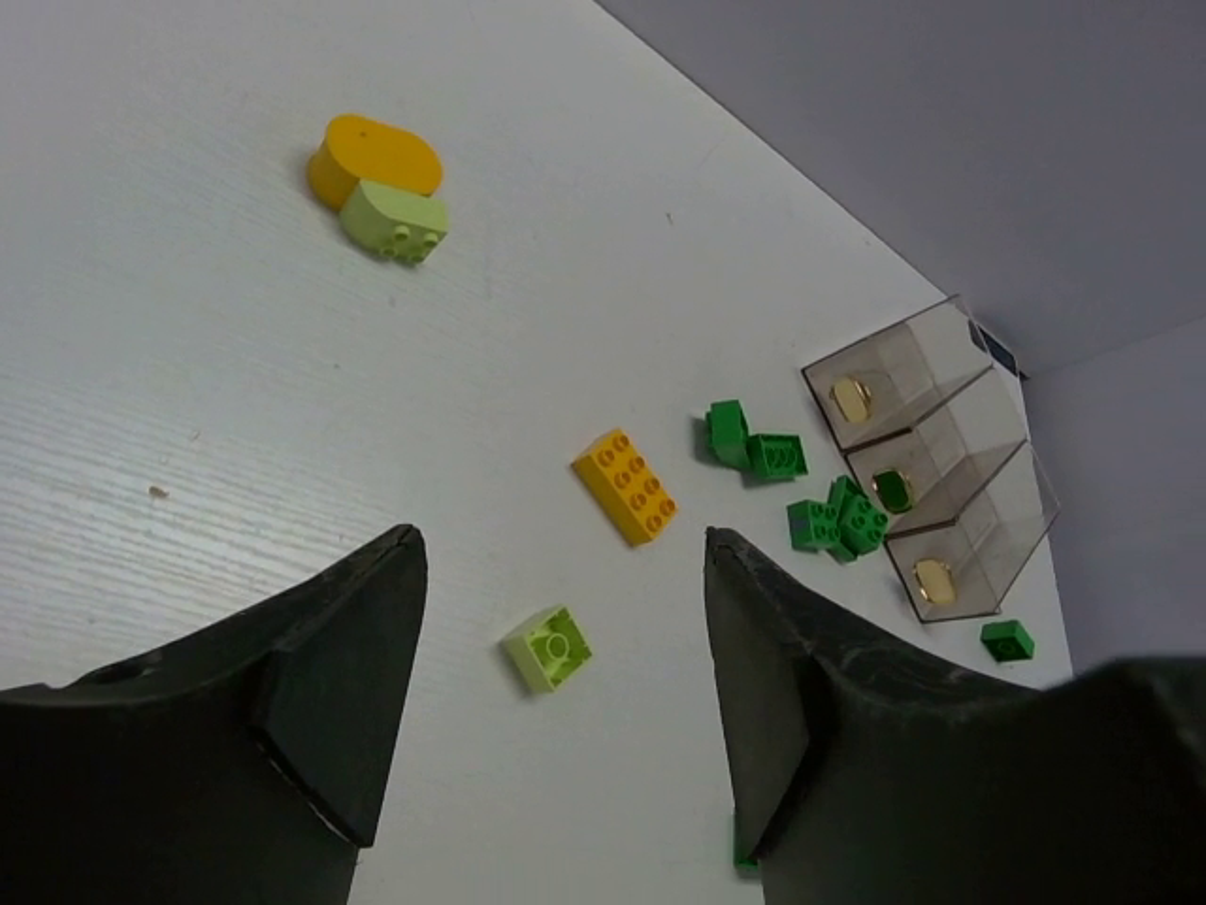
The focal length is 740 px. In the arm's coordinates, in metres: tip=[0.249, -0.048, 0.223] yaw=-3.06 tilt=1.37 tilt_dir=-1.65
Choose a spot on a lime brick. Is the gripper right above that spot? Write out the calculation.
Lime brick: pixel (551, 647)
Going straight down, the gripper lands at: (255, 668)
Gap right in the image ≈ 0.138 m
Gap up in the image ≈ 0.023 m
Image right, in the arm's axes = (cos(yaw), sin(yaw)) = (cos(-3.06), sin(-3.06)) = (-0.997, -0.082)
Image up, in the arm's axes = (-sin(yaw), cos(yaw)) = (0.082, -0.997)
Move = gap right × image right + gap up × image up = 0.138 × (-0.997, -0.082) + 0.023 × (0.082, -0.997) = (-0.136, -0.034) m
Goal = tip + move = (0.249, -0.048) + (-0.136, -0.034) = (0.113, -0.082) m
Distance to move = √((-0.136)² + (-0.034)²) = 0.140 m
Lined up (within 0.02 m)? 0.140 ≥ 0.02, so no
